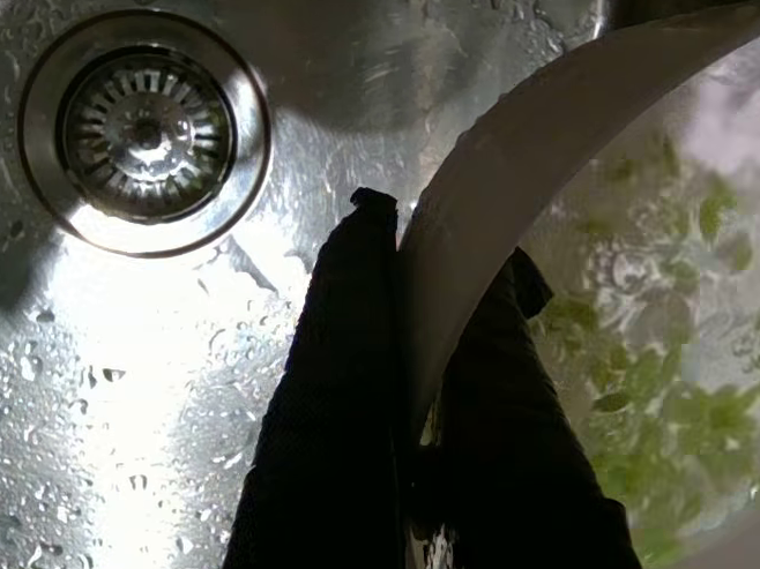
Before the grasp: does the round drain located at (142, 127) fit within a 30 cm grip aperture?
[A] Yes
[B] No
A

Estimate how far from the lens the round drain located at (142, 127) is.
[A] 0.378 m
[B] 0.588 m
A

